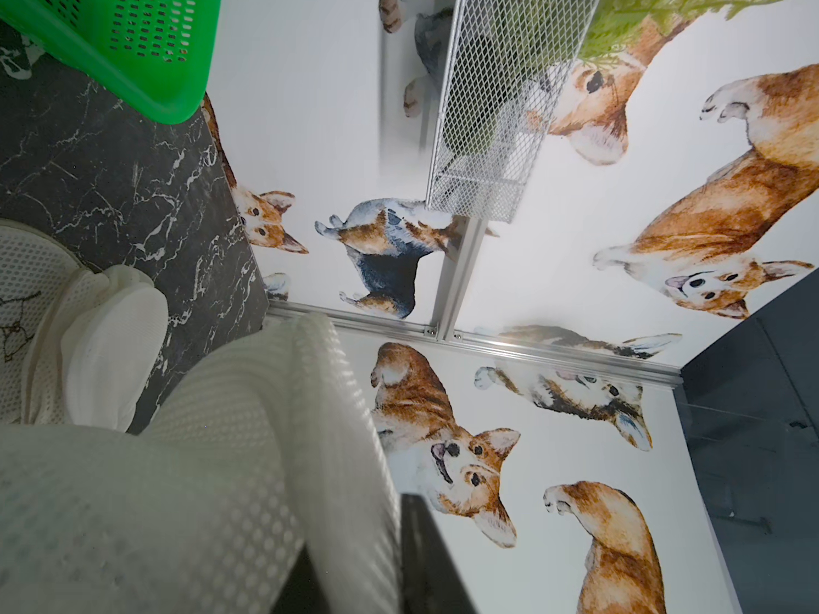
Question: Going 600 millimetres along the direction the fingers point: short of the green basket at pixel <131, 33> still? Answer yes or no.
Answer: no

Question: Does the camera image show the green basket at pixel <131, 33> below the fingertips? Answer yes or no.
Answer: No.

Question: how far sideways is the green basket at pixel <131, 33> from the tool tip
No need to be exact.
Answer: Should be 0.23 metres left.

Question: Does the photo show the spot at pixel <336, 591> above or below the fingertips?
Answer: In the photo, the spot at pixel <336, 591> is below the fingertips.

